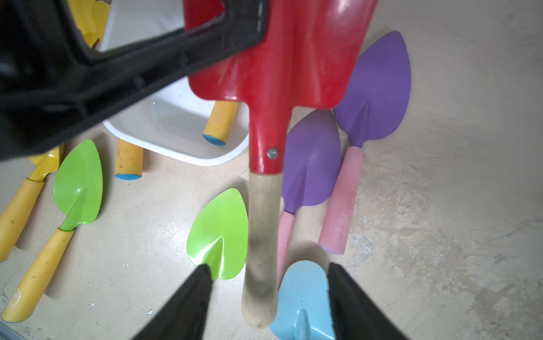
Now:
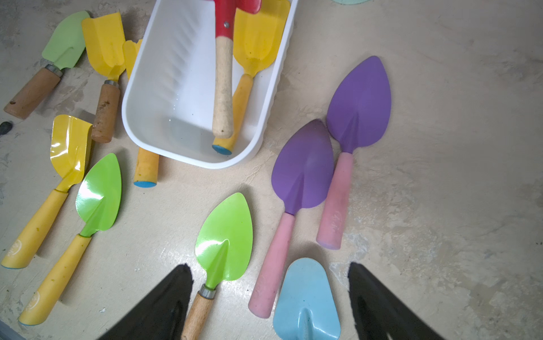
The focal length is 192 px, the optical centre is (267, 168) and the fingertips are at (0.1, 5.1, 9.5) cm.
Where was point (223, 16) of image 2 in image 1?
out of view
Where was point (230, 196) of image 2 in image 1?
[224, 191]
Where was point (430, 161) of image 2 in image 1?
[447, 158]
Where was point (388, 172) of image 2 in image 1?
[400, 168]
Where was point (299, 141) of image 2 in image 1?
[303, 132]
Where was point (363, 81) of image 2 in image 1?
[380, 62]
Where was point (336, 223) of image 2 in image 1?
[341, 227]
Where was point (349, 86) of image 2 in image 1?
[364, 67]
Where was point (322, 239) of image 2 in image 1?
[325, 243]
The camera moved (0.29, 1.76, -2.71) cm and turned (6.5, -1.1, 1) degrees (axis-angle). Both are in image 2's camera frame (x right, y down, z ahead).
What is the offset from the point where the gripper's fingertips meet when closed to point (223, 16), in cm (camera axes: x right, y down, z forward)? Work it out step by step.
In image 1: out of view, so can't triangulate
Depth by eye: about 18.8 cm
Right of the camera: about -4.3 cm
Down from the camera: about -13.9 cm
Offset = (right, down, depth) - fingertips = (-4.3, -13.9, 18.8) - (0.1, 5.1, 9.5) = (-4.4, -19.0, 9.3) cm
If I closed now, would that point be between the fingertips? no
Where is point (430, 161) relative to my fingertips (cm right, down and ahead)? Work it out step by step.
In image 1: (447, 158)
Lens distortion: small
Without the rotation = (447, 158) rotated by (-6.5, 1.1, -1) degrees = (454, 177)
Parallax in x = 454 - 430 = 24 px
Pixels from centre = 454 - 267 = 187 px
Depth = (focal length * move right - pixels from centre * move ahead) / parallax = (192 * 0.29 - 187 * (-2.71)) / 24 = (55.68 - (-506.77)) / 24 = 562.45 / 24 = 23.4 cm
Right of the camera: about 20.0 cm
Down from the camera: about -0.8 cm
Offset = (right, down, depth) - fingertips = (20.0, -0.8, 23.4) - (0.1, 5.1, 9.5) = (19.9, -5.9, 13.9) cm
If I closed now, would that point be between the fingertips? no
